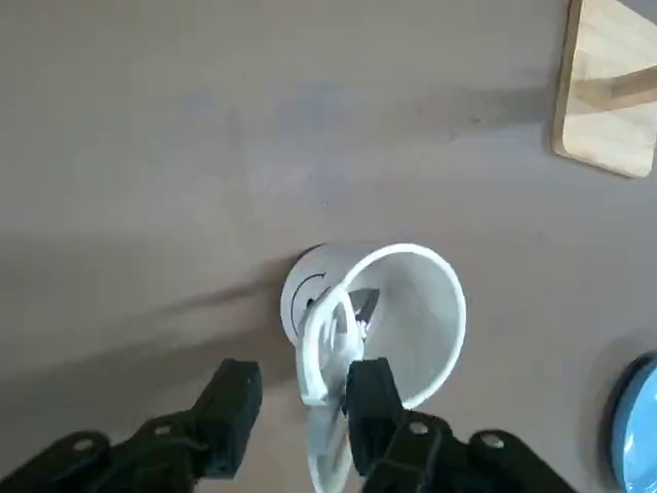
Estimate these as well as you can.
So how far away from us is the black edged scissors seen at (x=365, y=303) in this picture, in cm? Just the number. Answer: 27.9
Hey, which is nearer the camera, the spot at pixel (x=600, y=207) or the white mug seen at (x=417, y=308)? Answer: white mug seen at (x=417, y=308)
Okay, the spot at pixel (x=512, y=172) versus the spot at pixel (x=621, y=462): which one's closer to the camera? Answer: spot at pixel (x=512, y=172)
how far away is the spot at pixel (x=346, y=179) from the camera in this shot
(in cm) Just the number. Answer: 29.4
From where this photo was taken, how far away is the spot at pixel (x=481, y=206), in cm? Just the number. Answer: 35.4
